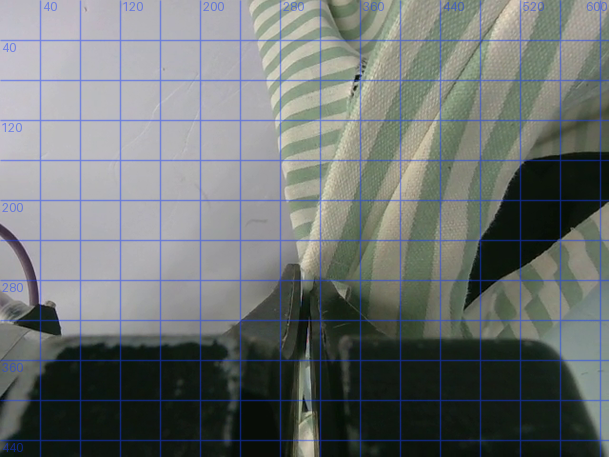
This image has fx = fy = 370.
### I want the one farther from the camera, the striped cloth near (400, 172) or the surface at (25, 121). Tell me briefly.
The surface at (25, 121) is the farther one.

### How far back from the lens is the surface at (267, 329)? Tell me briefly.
It's about 8.3 cm away.

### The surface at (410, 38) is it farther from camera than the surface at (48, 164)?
No

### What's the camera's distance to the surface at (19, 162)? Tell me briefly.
Roughly 48.5 cm from the viewpoint.

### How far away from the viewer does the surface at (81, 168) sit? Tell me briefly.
It's about 51.1 cm away.

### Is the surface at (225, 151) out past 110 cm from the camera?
No

